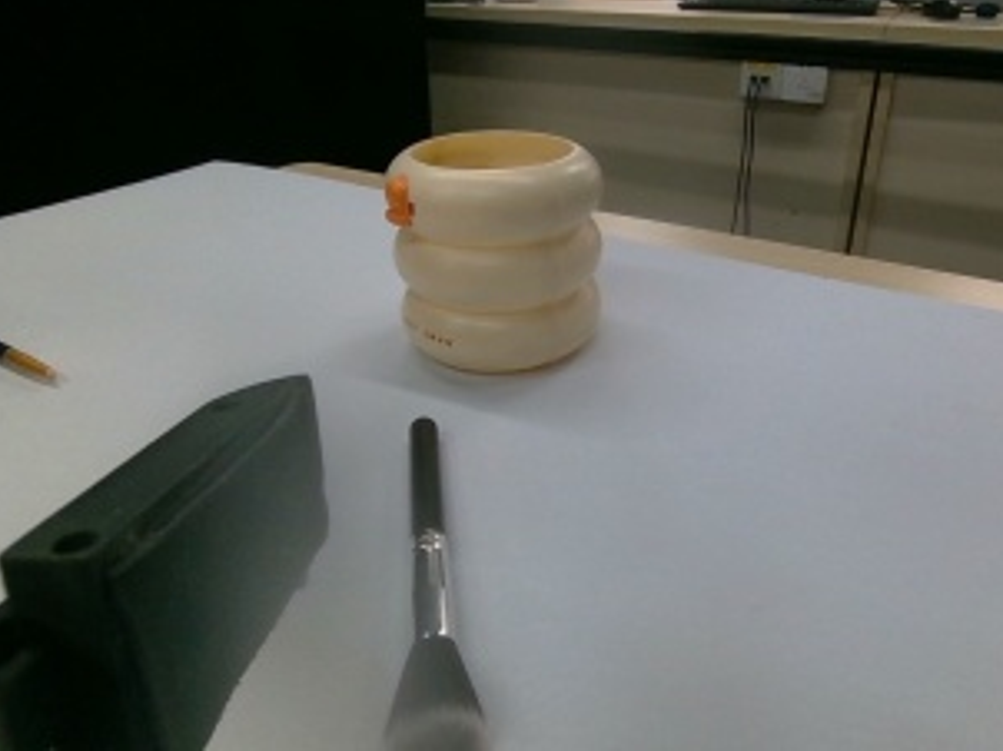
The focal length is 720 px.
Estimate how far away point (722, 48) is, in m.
1.141
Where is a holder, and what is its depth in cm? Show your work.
Pixel: (496, 247)
Opposite edges: (396, 252), (599, 252)
Span in pixels = 599 - 396 = 203 px
Real span ≈ 9.5 cm
Distance from the camera = focal length × real span / span in pixels = 720 × 9.5 / 203 = 33.7 cm
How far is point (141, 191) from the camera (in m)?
0.617
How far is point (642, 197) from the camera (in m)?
1.703
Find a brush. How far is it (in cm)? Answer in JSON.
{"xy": [433, 586], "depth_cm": 22.4}
